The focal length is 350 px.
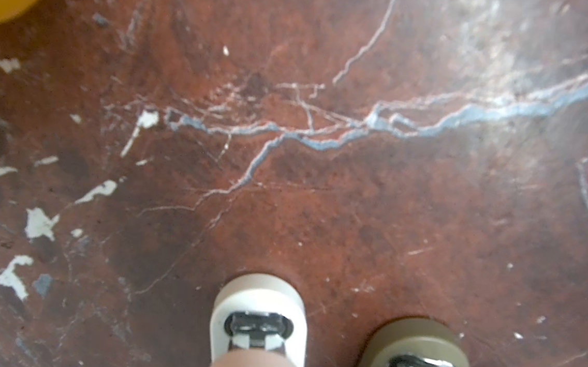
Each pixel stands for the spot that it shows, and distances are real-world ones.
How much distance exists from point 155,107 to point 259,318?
5.8cm

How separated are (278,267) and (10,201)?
0.079m

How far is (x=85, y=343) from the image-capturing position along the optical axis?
0.108 meters

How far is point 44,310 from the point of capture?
103 mm

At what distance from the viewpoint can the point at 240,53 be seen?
3.15 inches

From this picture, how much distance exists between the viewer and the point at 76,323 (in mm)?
105

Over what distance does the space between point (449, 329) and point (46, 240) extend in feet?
0.397

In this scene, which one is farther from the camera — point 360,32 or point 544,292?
point 544,292

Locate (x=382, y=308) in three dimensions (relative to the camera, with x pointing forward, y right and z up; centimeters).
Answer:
(10.3, 2.5, -3.5)

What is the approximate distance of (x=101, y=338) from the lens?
107 millimetres

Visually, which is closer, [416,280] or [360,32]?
[360,32]

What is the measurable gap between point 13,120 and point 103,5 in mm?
38

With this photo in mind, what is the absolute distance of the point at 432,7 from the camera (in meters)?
0.078

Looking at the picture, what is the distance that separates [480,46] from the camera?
81 millimetres

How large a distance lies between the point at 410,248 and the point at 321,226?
0.97 inches

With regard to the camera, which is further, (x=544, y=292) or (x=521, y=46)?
(x=544, y=292)

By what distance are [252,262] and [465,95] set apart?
0.213ft

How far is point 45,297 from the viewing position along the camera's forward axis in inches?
4.00

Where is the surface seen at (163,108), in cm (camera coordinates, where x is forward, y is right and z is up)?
(8.4, -3.2, 1.7)

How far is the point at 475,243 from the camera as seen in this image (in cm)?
9.6

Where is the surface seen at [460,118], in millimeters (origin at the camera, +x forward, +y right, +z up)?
(86, 37, 14)
